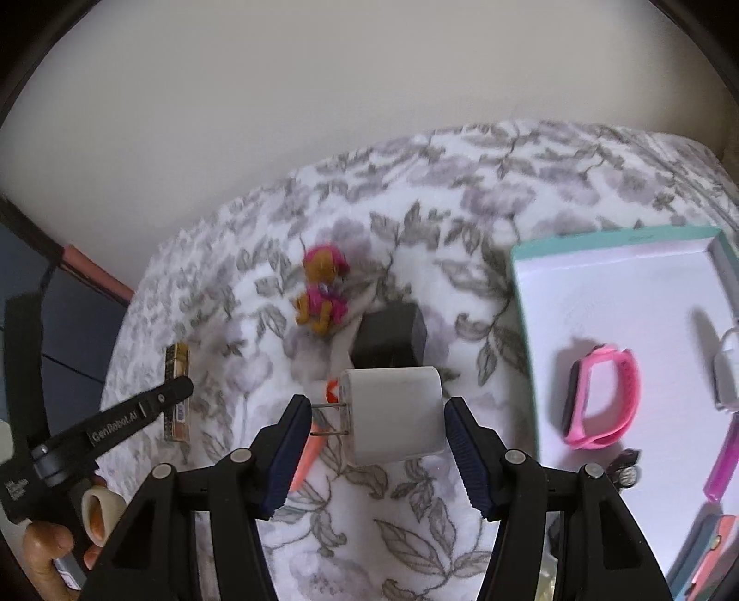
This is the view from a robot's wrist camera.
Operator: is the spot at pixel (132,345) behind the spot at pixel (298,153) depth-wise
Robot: yes
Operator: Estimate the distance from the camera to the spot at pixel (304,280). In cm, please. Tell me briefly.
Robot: 27.3 cm or so.
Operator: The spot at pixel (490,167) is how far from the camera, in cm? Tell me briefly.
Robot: Roughly 23.7 cm from the viewpoint.
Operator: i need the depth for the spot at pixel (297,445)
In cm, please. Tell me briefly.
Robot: About 9.3 cm.
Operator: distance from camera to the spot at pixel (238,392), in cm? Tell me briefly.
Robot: Its depth is about 25.5 cm.
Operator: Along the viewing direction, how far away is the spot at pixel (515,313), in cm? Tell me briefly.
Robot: About 17.9 cm from the camera.
